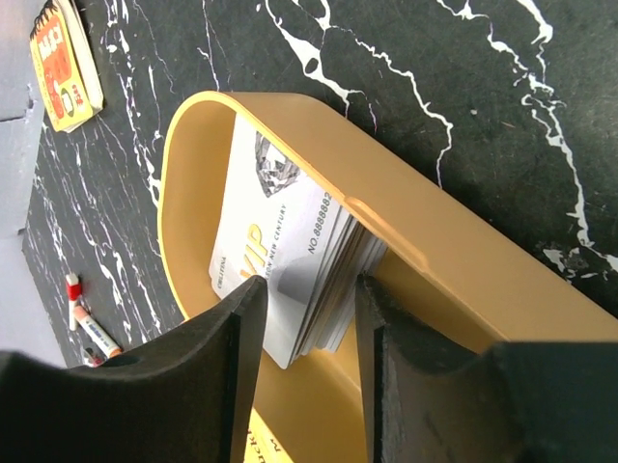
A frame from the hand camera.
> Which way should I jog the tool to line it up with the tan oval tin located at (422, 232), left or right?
Right
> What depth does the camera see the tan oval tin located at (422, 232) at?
About 3.8 inches
